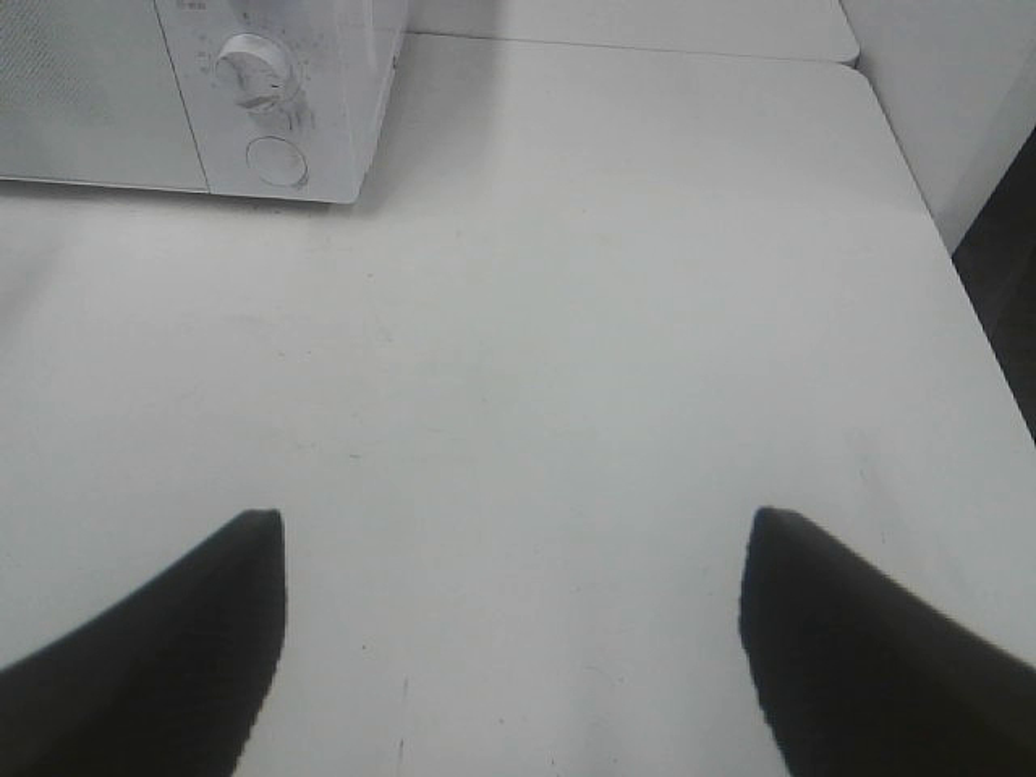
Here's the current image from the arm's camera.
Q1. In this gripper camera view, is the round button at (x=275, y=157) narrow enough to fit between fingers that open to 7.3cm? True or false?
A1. True.

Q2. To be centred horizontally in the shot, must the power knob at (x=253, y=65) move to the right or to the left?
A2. Right.

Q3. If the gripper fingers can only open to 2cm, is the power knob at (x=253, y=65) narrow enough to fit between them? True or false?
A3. False.

